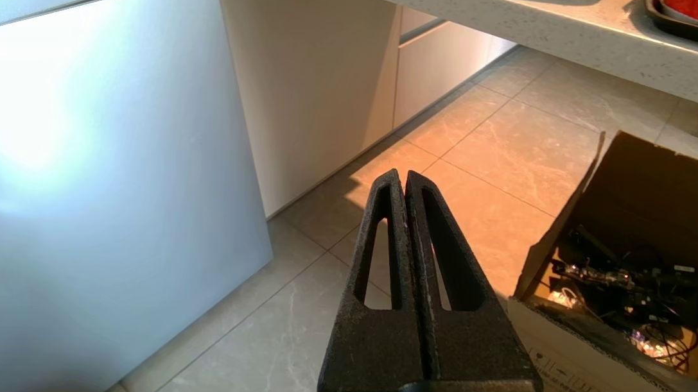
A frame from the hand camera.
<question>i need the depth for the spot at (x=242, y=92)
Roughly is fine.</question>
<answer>Roughly 91 centimetres</answer>
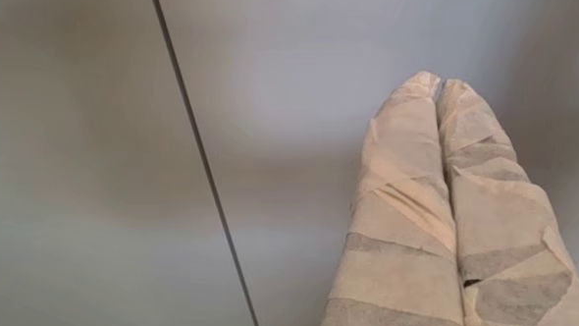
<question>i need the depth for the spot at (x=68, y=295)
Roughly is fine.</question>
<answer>Roughly 72 centimetres</answer>
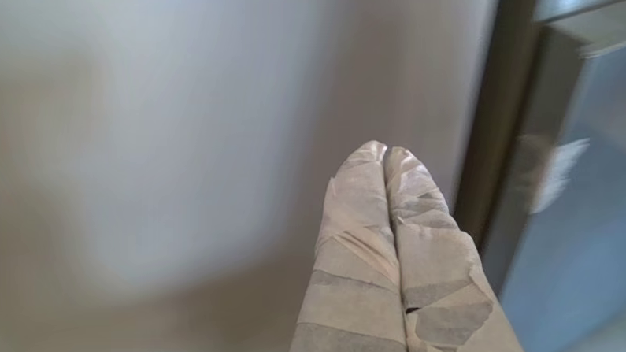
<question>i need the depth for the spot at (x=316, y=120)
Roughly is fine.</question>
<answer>Roughly 42 centimetres</answer>
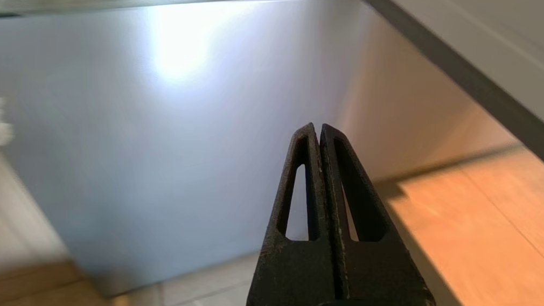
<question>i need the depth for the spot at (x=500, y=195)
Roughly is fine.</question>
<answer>Roughly 125 centimetres</answer>
